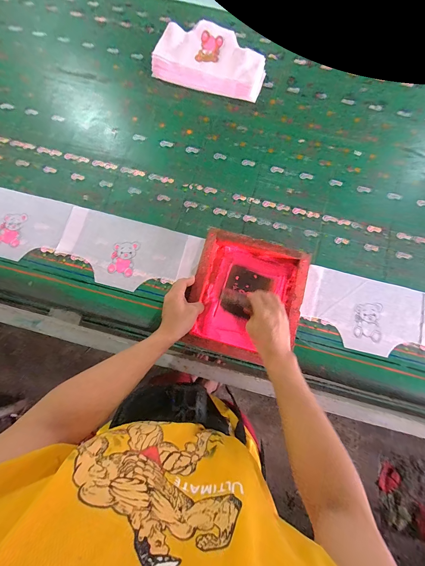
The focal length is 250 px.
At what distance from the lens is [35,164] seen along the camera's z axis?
2.181 ft

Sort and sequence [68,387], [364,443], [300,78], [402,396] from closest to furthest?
[68,387]
[402,396]
[300,78]
[364,443]

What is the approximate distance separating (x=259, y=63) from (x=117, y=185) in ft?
1.614

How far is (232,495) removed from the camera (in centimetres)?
26.5

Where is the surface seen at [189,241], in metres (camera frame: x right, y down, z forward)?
(-0.056, -0.104, 0.617)

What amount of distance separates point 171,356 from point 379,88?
90.0cm

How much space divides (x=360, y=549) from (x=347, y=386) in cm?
33.9

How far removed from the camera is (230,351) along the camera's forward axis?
20.49 inches

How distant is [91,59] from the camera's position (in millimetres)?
755

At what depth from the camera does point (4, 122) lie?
719 mm

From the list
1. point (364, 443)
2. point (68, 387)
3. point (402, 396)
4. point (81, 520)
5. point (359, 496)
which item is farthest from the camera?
point (364, 443)

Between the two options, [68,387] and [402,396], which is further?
[402,396]

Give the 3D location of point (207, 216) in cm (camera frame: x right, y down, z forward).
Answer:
(-1.1, -16.7, 63.1)

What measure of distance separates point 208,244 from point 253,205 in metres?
0.173

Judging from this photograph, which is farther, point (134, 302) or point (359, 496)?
point (134, 302)

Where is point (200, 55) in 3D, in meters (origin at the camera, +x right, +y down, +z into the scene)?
(-0.033, -0.607, 0.665)

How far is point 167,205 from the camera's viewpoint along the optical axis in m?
0.637

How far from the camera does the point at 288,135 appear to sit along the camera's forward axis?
66.6 centimetres

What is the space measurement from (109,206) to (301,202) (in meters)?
0.488

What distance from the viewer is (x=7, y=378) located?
4.817 feet

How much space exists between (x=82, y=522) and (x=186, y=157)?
0.699 metres

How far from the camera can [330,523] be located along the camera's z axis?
0.315m

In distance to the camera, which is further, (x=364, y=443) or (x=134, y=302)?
(x=364, y=443)
